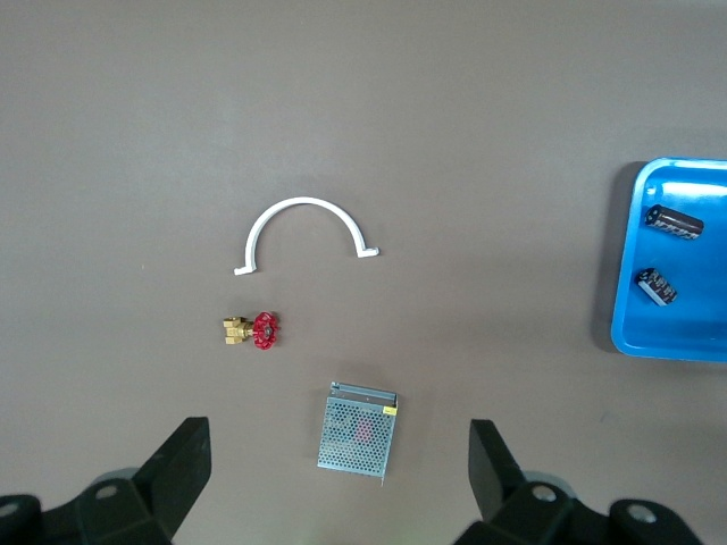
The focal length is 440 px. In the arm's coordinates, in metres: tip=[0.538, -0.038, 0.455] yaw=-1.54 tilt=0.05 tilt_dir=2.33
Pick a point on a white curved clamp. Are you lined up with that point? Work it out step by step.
White curved clamp: at (365, 252)
Where the gripper would land: (372, 281)
Offset right in the picture ≈ -0.008 m
Offset up in the picture ≈ 0.044 m
Picture right, in the arm's axes = (cos(yaw), sin(yaw)) = (cos(-1.54), sin(-1.54)) = (0.031, -1.000)
Picture up, in the arm's axes = (-sin(yaw), cos(yaw)) = (1.000, 0.031)
Move = offset right × picture right + offset up × picture up = -0.008 × (0.031, -1.000) + 0.044 × (1.000, 0.031) = (0.044, 0.009) m
Goal = tip + move = (0.538, -0.038) + (0.044, 0.009) = (0.582, -0.029) m
Distance to move = √(0.044² + 0.009²) = 0.045 m
Lined up (within 0.02 m)? 0.045 ≥ 0.02, so no
